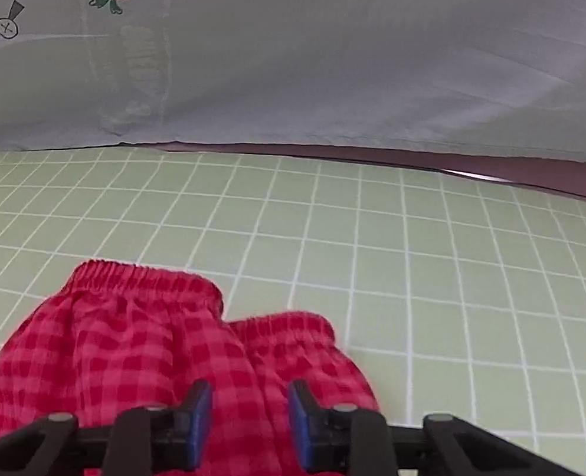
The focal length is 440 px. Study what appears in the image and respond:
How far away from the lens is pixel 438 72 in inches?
13.04

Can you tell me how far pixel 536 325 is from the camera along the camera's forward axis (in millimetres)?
254

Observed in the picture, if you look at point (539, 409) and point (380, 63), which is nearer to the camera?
point (539, 409)

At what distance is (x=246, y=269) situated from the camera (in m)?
0.290

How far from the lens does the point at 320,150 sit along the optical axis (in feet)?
1.322

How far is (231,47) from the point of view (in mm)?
337

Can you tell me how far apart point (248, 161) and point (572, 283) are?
0.297 m

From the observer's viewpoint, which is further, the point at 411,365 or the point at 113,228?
the point at 113,228

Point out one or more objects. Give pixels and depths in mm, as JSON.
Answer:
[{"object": "green grid mat", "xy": [451, 284], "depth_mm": 283}, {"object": "pale printed sheet", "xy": [304, 19], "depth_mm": 312}]

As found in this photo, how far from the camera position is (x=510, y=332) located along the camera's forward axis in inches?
9.82

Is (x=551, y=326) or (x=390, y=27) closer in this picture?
(x=551, y=326)

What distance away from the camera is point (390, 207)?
35.1 centimetres

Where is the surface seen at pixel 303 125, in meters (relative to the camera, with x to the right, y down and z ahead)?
(0.010, -0.102, 0.390)

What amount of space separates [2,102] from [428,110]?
1.420 ft

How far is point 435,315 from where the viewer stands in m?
0.261

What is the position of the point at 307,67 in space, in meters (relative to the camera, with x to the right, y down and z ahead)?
(0.014, -0.142, 0.348)

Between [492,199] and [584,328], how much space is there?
0.496ft

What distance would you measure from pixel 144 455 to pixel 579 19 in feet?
1.268
